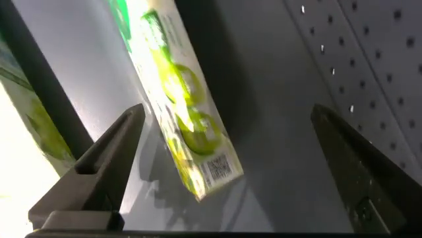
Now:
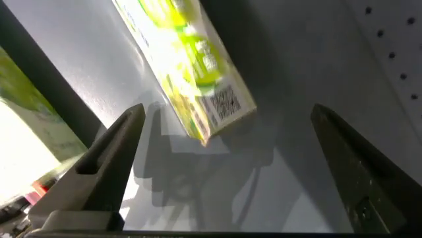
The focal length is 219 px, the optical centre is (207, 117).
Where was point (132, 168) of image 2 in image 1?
[132, 209]
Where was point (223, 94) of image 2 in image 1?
[218, 161]
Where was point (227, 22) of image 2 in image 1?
[226, 89]
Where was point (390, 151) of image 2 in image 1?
hidden
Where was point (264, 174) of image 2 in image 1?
[245, 222]
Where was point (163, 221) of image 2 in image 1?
out of view
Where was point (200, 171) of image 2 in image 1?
[190, 216]
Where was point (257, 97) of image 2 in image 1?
[245, 154]
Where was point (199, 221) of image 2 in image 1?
out of view
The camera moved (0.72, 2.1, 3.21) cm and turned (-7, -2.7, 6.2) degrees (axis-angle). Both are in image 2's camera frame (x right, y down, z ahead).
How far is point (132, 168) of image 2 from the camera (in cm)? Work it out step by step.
Same point in image 1: (132, 209)
Lens distortion: small
With the camera's turn undone = (132, 209) rotated by (7, 2.7, -6.2) degrees = (155, 184)
Shift in x = 155 − 132 = 23 px
Pixels from centre = 155 − 207 = -52 px
Depth = (focal length × move right − pixels from centre × move ahead) / shift = (219 × 0.72 − (-52) × 3.21) / 23 = (157.68 − (-166.92)) / 23 = 324.6 / 23 = 14.1 cm
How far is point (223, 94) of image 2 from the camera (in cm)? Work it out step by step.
Same point in image 1: (218, 161)
Lens distortion: small
With the camera's turn undone = (218, 161) rotated by (7, 2.7, -6.2) degrees = (231, 132)
Shift in y = 132 − 94 = 38 px
Pixels from centre = 132 − 117 = 15 px
Depth = (focal length × move down − pixels from centre × move ahead) / shift = (219 × 2.1 − 15 × 3.21) / 38 = (459.9 − 48.15) / 38 = 411.75 / 38 = 10.8 cm
